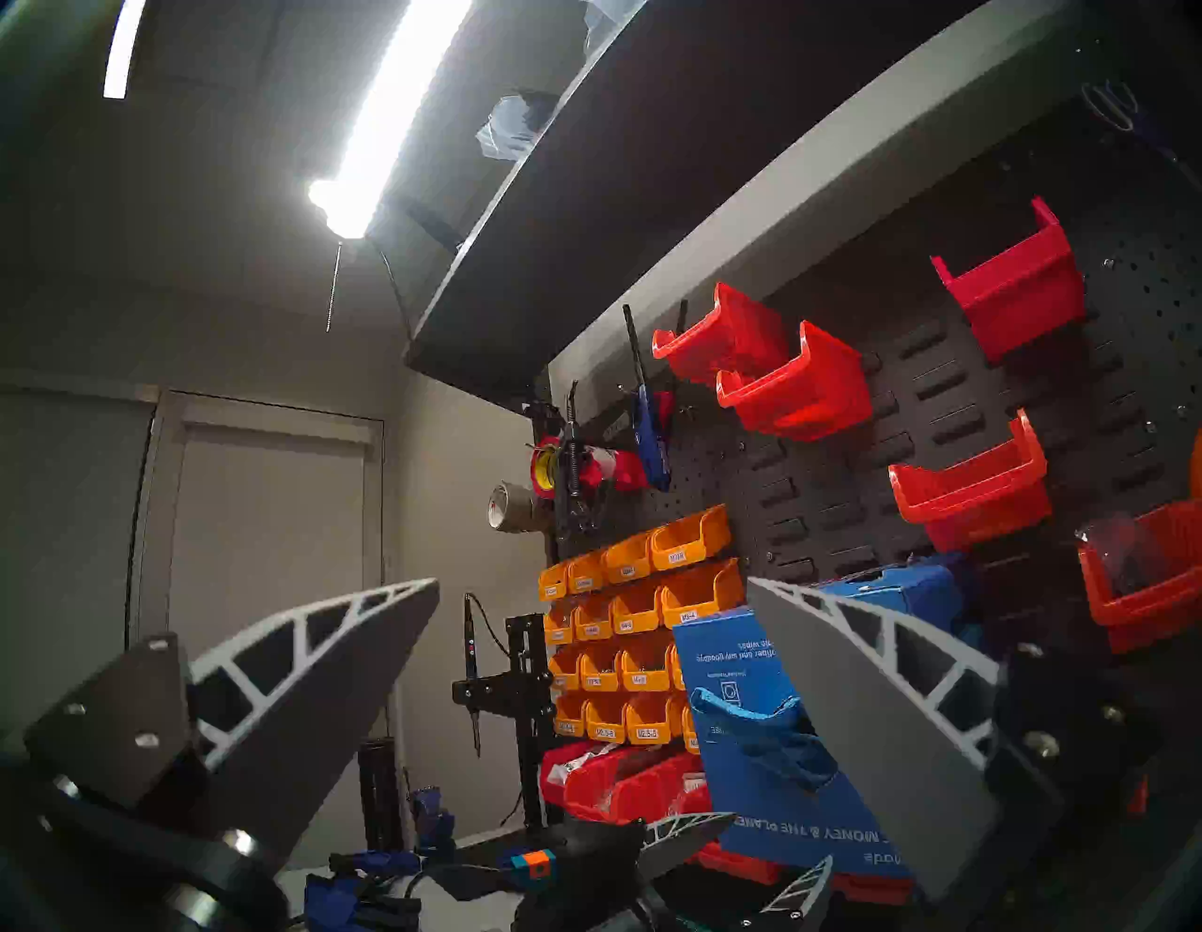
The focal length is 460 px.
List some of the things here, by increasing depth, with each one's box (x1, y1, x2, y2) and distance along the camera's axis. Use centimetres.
red plastic bin: [889, 409, 1051, 552], 26.1 cm
blue cloth: [690, 687, 838, 792], 26.6 cm
blue cardboard box: [673, 607, 909, 877], 32.0 cm
red plastic bin: [716, 321, 872, 441], 40.0 cm
red plastic bin: [652, 282, 790, 386], 49.6 cm
fluorescent ceiling light: [309, 0, 471, 239], 50.2 cm
clear plastic bag: [476, 91, 558, 161], 54.0 cm
blue-handled tool: [623, 304, 671, 491], 60.6 cm
orange plastic bin: [657, 558, 745, 629], 61.8 cm
orange plastic bin: [650, 505, 731, 571], 64.0 cm
orange plastic bin: [617, 629, 674, 692], 65.4 cm
orange plastic bin: [609, 580, 662, 635], 68.3 cm
orange plastic bin: [603, 531, 653, 585], 69.2 cm
orange plastic bin: [578, 641, 621, 692], 72.1 cm
orange plastic bin: [571, 596, 613, 641], 73.8 cm

